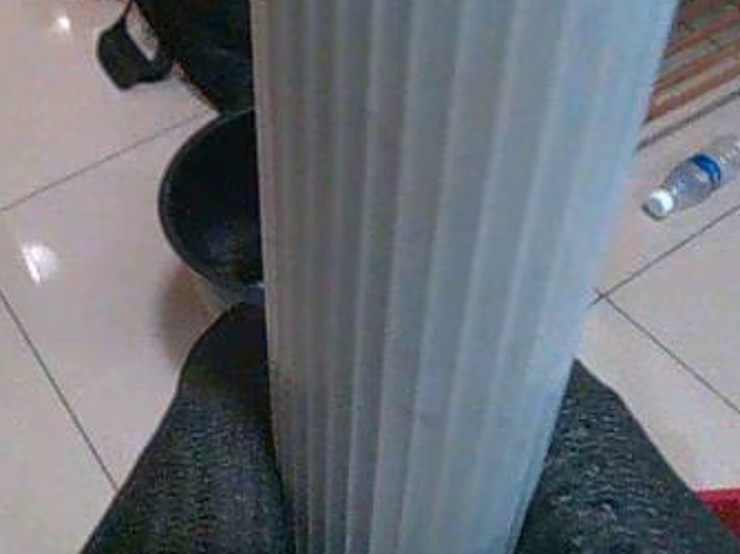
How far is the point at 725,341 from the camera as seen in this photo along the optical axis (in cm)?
96.2

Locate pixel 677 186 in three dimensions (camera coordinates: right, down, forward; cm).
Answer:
(35.2, -10.4, 106.6)

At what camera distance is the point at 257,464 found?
0.069m

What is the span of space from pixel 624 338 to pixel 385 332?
950 mm

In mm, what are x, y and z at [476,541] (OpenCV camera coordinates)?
(8, 20, 68)

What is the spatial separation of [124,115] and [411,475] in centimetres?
118.0

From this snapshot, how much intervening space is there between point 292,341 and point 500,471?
0.017 meters

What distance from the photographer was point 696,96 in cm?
110.2

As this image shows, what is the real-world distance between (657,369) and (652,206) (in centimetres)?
21.5

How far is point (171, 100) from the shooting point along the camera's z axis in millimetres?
1191

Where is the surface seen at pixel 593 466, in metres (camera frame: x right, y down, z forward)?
(0.016, 0.014, 0.067)

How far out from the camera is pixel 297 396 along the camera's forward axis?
2.54 inches

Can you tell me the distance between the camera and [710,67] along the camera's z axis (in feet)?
3.809

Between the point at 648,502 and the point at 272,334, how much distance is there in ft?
0.095

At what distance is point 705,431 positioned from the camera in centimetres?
90.2

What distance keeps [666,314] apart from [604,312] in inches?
2.52

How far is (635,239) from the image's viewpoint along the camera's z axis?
1045 mm

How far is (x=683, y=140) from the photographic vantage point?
1137 millimetres
